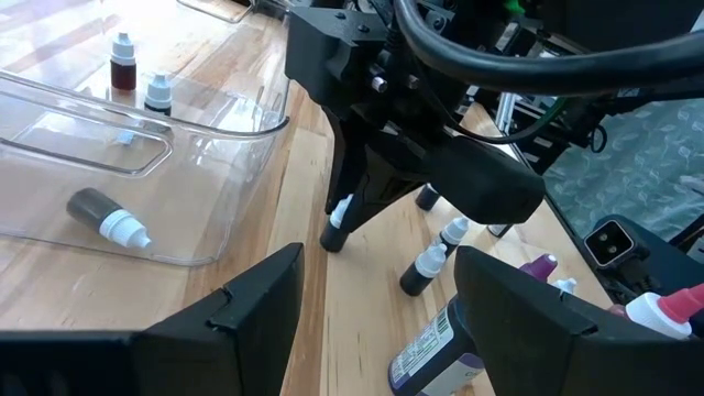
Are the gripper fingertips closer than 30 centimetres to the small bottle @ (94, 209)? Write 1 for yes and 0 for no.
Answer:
1
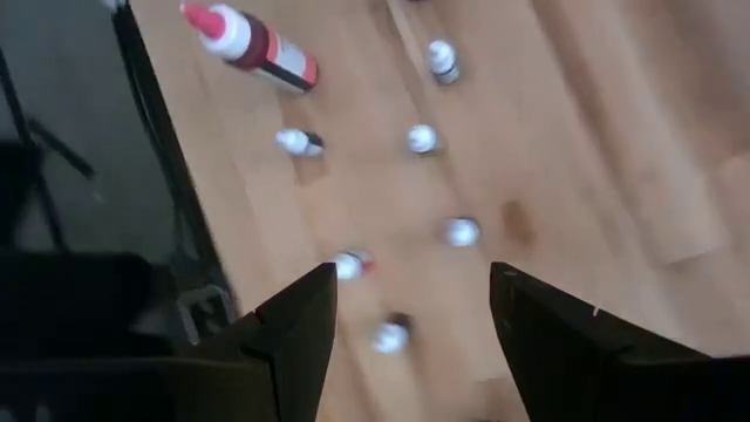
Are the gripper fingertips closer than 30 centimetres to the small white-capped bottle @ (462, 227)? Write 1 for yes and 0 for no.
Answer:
1
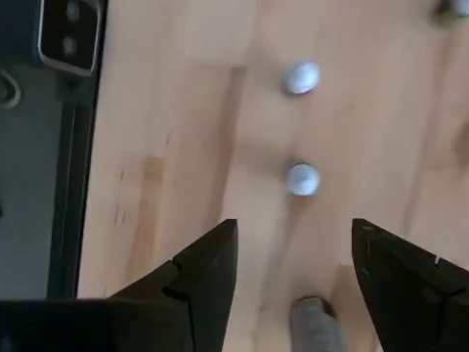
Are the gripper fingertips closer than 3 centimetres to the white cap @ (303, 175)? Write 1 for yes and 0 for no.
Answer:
0
